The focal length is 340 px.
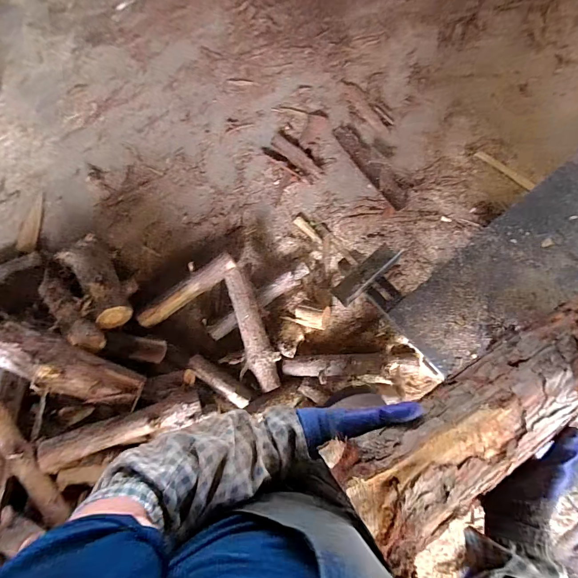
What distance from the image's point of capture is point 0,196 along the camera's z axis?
174.5cm

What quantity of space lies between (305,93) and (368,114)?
31.7cm

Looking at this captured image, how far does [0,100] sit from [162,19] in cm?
99.0

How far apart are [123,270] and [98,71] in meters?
1.072

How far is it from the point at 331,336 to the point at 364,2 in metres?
1.523

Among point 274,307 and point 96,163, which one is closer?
point 274,307

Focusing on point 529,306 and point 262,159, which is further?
point 262,159

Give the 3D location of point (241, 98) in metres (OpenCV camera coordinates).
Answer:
(-0.235, -0.935, 1.657)

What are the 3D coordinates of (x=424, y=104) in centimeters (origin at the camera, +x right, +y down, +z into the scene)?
(60.1, -82.1, 150.0)

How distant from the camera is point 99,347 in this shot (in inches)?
51.94

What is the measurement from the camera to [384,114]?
153.3cm

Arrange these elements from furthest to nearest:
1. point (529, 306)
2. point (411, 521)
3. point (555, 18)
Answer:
point (555, 18) > point (529, 306) > point (411, 521)

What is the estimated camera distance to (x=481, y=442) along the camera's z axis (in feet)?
1.279

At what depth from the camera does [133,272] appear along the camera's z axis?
5.262ft

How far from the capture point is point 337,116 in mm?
1547

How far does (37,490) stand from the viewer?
1.050 meters

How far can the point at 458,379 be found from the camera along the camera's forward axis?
1.484 feet

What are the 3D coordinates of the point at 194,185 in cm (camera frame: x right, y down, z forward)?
(-46.3, -50.4, 164.6)

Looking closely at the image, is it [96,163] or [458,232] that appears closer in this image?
[458,232]

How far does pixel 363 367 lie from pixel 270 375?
35.8 cm

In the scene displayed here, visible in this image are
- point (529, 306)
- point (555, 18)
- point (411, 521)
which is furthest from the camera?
point (555, 18)

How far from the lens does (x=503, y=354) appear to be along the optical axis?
1.485 feet

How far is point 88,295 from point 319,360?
951 mm
